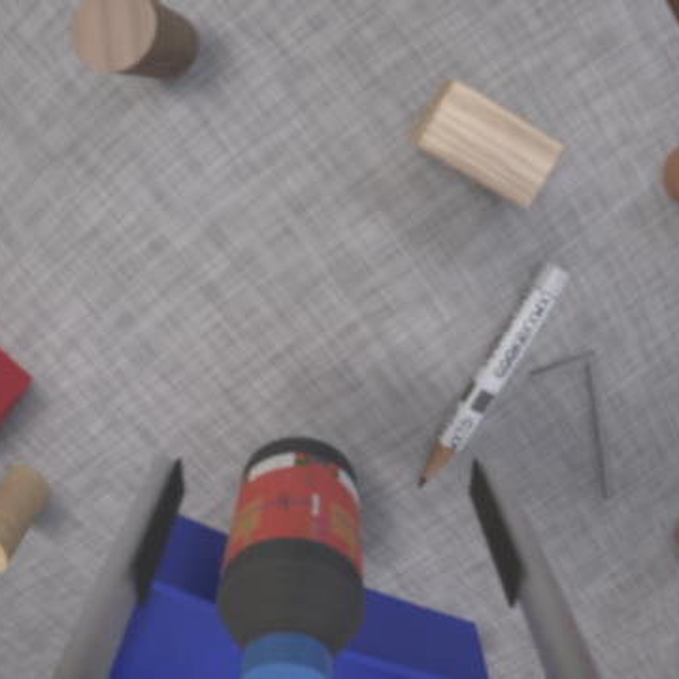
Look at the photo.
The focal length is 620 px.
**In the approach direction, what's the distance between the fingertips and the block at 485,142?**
9.2 centimeters.

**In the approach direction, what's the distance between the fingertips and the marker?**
11.6 centimeters.

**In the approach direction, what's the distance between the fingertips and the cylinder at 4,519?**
8.9 centimeters.

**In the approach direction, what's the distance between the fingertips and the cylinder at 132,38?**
6.0 centimeters.

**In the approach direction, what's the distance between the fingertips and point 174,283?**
12.7 centimeters.

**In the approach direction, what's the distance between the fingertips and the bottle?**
4.6 centimeters.

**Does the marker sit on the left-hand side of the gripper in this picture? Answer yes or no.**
No.

